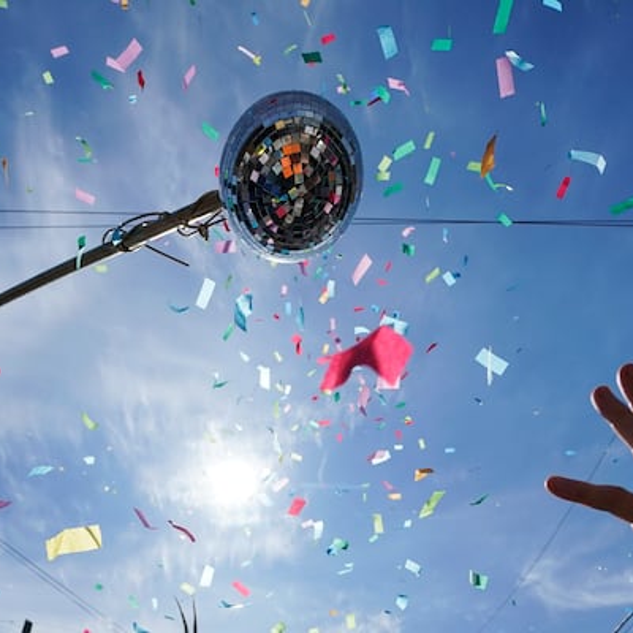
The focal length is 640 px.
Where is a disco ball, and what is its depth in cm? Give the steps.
Pixel: (290, 176)
Endpoints: (282, 260), (299, 90)
Size in the image = sqrt((299 - 282)^2 + (260 - 90)^2) = 171 px
Physical size ≈ 50.0 cm
Distance from the camera = focal length * physical size / size in the image = 640 * 50.0 / 171 = 187.1 cm
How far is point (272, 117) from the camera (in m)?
1.81
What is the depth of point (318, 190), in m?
1.91
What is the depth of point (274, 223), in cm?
189.1
